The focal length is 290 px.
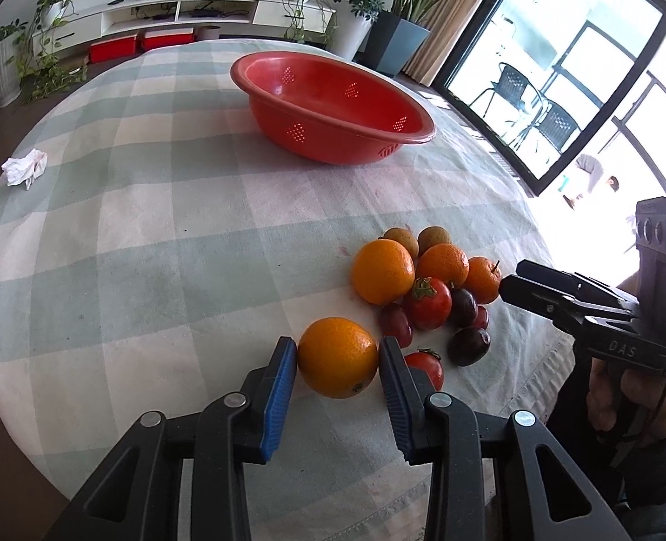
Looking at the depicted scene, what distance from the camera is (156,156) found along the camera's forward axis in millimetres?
190

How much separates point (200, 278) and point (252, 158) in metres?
0.120

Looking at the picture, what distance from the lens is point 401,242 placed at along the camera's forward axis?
19.3 cm

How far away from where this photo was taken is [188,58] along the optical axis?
0.303 m

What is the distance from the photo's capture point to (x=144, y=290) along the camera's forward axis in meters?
0.140

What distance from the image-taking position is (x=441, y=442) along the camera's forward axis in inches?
2.50

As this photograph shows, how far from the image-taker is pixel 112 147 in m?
0.179

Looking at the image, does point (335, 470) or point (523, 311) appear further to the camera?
point (523, 311)

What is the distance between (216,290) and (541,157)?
8.858ft

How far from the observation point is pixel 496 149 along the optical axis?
1963mm

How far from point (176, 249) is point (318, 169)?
0.461 feet

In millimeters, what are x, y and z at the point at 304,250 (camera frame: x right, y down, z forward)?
(-19, -13, 193)

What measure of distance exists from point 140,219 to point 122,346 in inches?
3.39

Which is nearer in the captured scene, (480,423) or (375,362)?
(480,423)

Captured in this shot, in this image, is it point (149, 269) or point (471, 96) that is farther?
point (471, 96)

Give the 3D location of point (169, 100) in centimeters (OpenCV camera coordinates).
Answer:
(-17.7, -18.4, 23.5)

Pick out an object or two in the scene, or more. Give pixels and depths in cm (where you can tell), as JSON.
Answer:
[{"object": "crumpled white tissue", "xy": [24, 167]}, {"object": "red colander bowl", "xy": [418, 125], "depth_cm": 25.2}]

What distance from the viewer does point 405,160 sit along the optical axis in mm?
297
